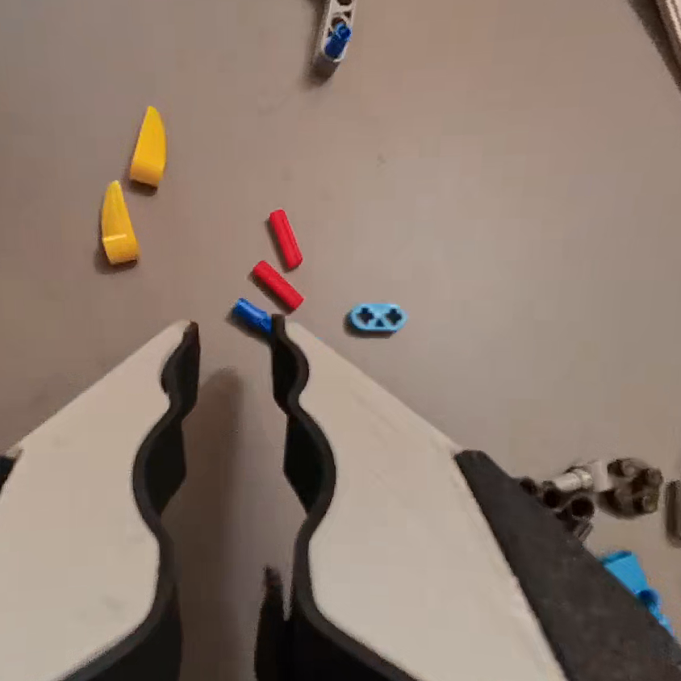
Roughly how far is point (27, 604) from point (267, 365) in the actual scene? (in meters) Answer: 0.111m
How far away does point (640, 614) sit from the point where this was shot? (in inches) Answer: 2.9in
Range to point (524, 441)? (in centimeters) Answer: 19.0cm
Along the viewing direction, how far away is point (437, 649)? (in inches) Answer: 2.7in
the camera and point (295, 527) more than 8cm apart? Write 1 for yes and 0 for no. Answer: 1
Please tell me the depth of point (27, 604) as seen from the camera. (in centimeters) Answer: 6.6cm
